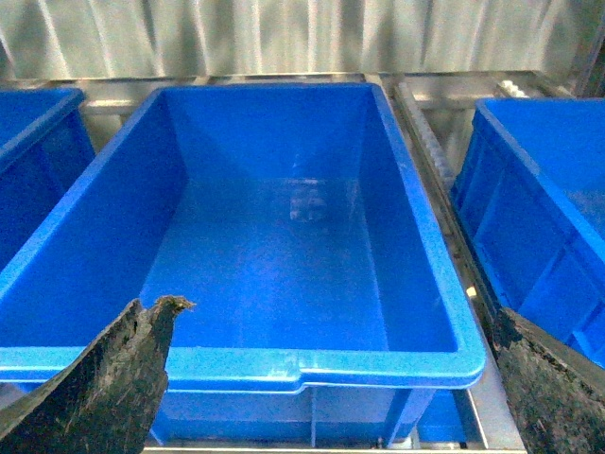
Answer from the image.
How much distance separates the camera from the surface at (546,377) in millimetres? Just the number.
78
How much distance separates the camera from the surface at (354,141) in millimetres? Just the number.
667
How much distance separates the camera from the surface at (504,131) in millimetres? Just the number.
477
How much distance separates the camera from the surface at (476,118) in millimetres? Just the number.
548
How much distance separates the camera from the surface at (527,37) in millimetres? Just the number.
995
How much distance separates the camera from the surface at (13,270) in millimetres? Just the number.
296
